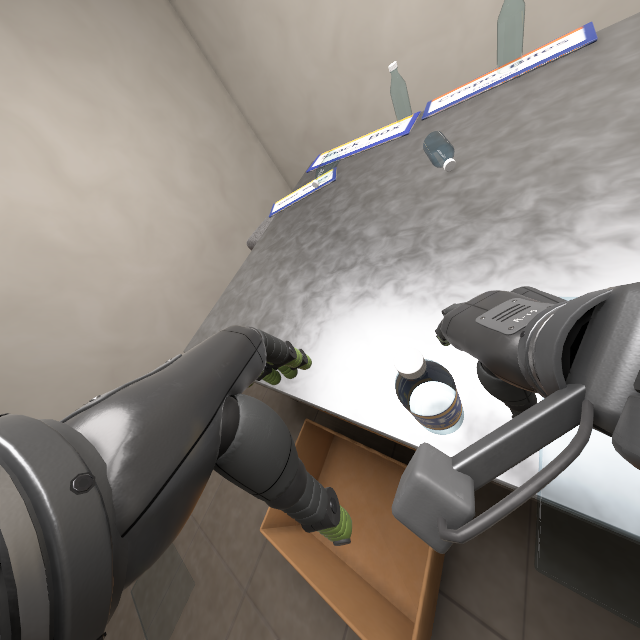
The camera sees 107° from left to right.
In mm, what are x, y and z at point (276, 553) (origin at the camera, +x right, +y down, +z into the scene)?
(-194, 1042, 1055)

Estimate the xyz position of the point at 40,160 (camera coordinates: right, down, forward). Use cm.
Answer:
(-174.6, -99.6, 147.7)

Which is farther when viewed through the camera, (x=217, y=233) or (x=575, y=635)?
(x=217, y=233)

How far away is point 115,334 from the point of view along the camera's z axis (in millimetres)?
1824

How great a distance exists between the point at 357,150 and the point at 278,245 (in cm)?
63.6

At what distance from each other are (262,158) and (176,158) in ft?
3.224

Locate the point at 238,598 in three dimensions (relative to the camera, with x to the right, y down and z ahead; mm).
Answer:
(-357, 1220, 1036)

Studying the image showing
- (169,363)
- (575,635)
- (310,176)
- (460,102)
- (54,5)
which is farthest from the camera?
(54,5)

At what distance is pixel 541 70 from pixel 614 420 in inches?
49.31

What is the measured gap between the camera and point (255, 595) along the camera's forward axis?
1.010m

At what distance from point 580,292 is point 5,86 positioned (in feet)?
9.051

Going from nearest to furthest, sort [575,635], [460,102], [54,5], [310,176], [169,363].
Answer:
[169,363]
[575,635]
[460,102]
[310,176]
[54,5]

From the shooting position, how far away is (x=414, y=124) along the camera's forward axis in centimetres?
103.0

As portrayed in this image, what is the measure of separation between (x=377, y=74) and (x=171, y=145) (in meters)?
1.750

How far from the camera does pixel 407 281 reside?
1.914 ft

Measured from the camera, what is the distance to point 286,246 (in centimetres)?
102.5

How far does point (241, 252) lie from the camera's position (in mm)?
2589

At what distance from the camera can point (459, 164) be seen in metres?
0.725

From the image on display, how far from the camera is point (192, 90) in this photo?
2093 millimetres

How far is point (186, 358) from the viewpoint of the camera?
0.096m

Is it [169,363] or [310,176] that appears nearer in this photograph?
[169,363]

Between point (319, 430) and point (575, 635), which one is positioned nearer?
point (575, 635)

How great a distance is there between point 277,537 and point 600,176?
1.360 metres
